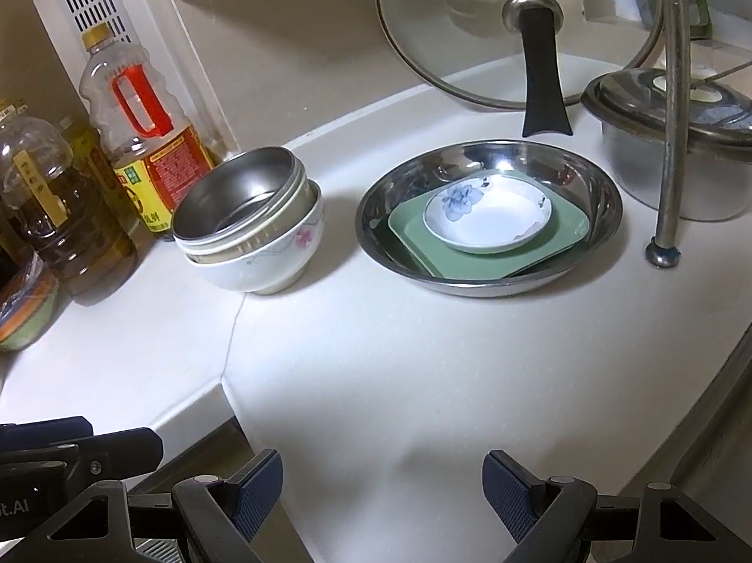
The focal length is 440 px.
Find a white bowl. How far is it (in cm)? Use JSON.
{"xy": [265, 265], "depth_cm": 31.3}
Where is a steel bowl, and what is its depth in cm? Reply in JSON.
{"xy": [242, 194], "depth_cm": 36.0}
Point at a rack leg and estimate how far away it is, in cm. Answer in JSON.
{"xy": [666, 179], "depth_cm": 23.7}
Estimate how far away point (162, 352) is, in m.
0.359
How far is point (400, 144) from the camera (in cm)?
50.7
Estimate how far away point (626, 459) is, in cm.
20.0
